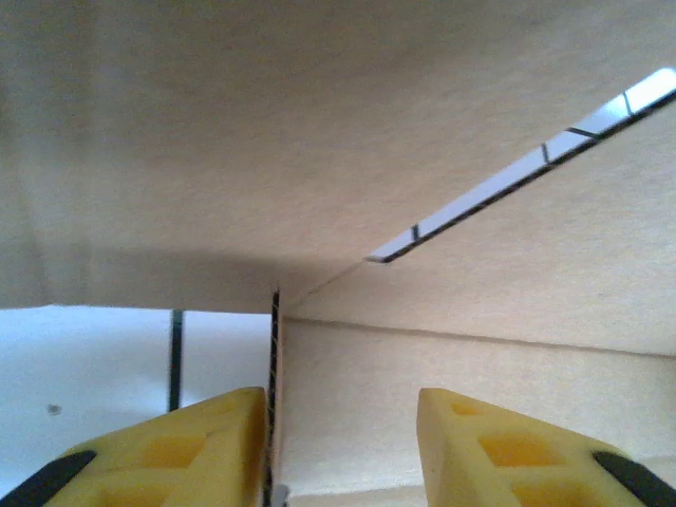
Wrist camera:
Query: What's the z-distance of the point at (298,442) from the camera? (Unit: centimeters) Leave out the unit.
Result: 12.9
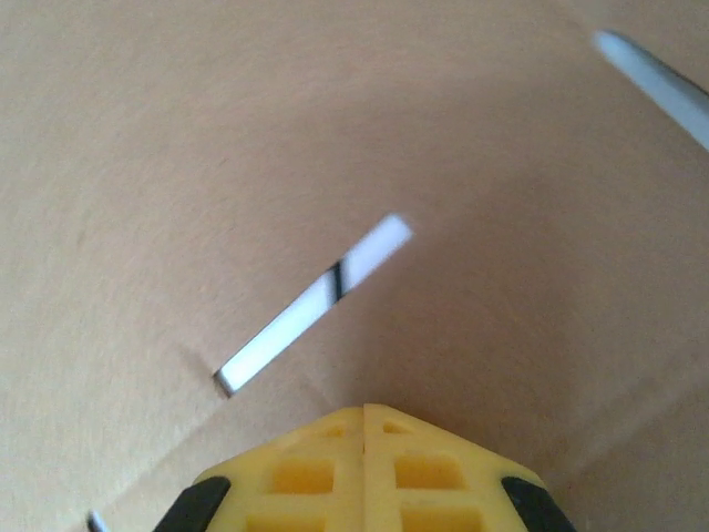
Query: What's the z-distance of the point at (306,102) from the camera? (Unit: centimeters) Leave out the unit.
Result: 9.9
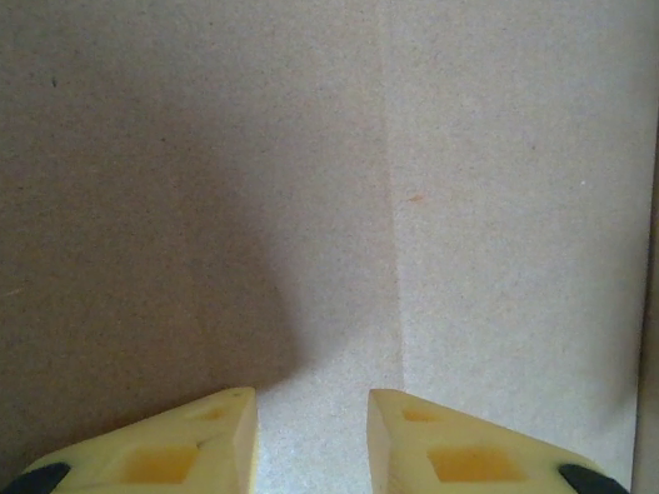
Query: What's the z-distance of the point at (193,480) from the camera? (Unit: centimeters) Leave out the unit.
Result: 6.1
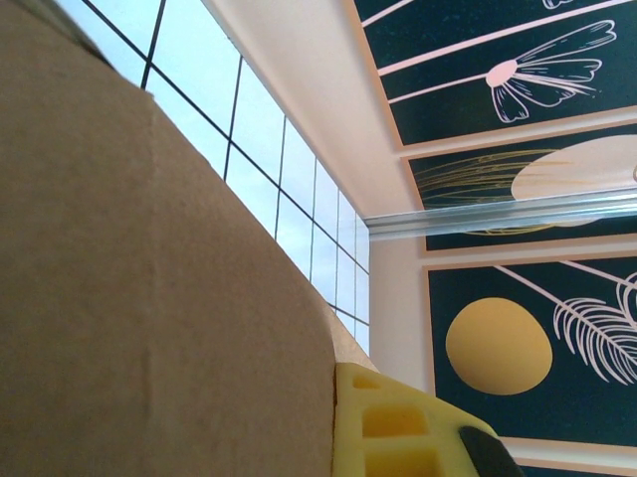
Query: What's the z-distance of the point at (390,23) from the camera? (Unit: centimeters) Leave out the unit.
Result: 39.6
